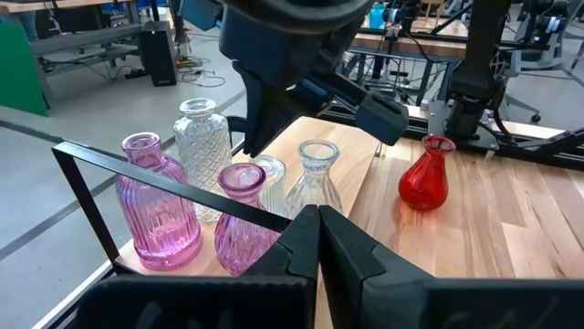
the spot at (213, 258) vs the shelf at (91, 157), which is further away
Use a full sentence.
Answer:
Of the two, the spot at (213, 258) and the shelf at (91, 157), the farther is the spot at (213, 258).
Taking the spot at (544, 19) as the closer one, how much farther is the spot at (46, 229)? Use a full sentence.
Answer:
Seen from the camera, the spot at (46, 229) lies further off than the spot at (544, 19) by about 0.25 m.
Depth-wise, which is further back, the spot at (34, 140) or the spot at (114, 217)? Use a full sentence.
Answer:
Ranking the spot at (34, 140) and the spot at (114, 217) by depth, the farther comes out as the spot at (34, 140).
